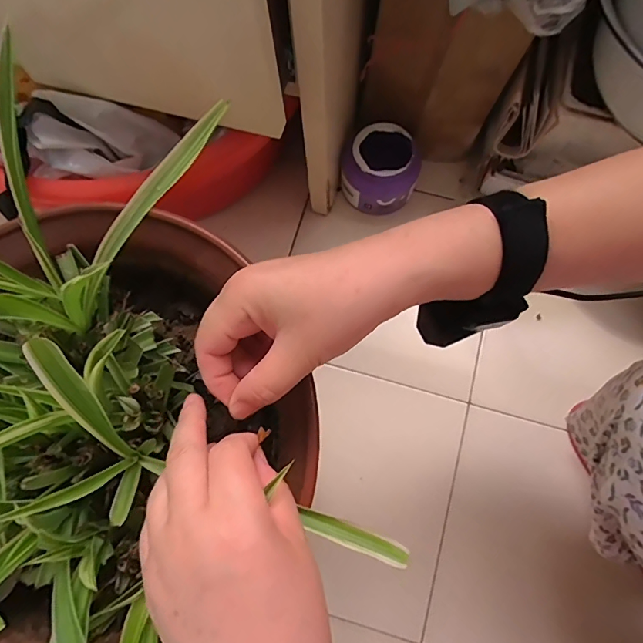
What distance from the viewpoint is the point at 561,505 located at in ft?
1.858

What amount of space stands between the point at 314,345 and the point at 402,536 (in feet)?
1.448

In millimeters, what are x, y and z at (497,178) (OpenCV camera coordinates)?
(252, -205, 624)

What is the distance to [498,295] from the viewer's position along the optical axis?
0.250m

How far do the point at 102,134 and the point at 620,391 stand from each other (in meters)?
0.547

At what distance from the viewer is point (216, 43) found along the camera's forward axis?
0.514 meters

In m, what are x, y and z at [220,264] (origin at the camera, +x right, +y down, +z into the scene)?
(-0.076, -0.043, 0.330)

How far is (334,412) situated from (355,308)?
1.321ft

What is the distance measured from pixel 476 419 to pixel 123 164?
1.792 ft

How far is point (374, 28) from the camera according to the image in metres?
0.519

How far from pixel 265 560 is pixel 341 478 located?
16.17 inches

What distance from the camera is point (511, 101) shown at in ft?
1.747

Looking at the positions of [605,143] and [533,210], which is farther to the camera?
[605,143]

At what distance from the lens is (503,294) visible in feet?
0.816

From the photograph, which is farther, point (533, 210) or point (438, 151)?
point (438, 151)

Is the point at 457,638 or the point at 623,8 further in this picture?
the point at 457,638

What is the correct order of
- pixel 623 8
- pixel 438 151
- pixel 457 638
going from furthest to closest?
pixel 438 151, pixel 457 638, pixel 623 8

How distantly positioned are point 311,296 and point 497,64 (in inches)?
18.10

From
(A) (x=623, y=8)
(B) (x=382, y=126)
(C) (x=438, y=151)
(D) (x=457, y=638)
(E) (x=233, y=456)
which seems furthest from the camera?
(C) (x=438, y=151)

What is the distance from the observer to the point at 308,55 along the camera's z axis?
40.2 cm

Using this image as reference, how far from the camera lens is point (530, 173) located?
0.616m

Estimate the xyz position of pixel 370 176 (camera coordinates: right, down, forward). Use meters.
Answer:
(0.068, -0.202, 0.608)

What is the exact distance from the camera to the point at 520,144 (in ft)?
1.909
